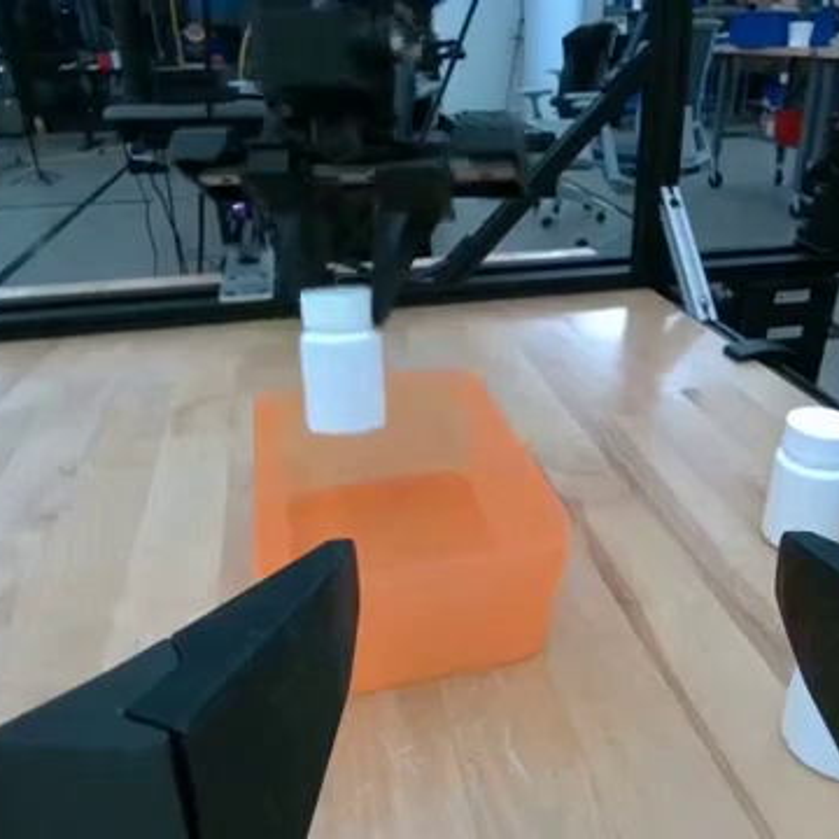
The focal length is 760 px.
[request] If the cap at (821, 439) stays put and the bottle at (339, 336) is nudged so they touch, which way is the bottle at (339, 336) nudged, left or right, as the camera sees it?
[reply] right
[request] If the cap at (821, 439) were turned to face away from the bottle at (339, 336), which way would it face in the image, right or left?
[reply] right
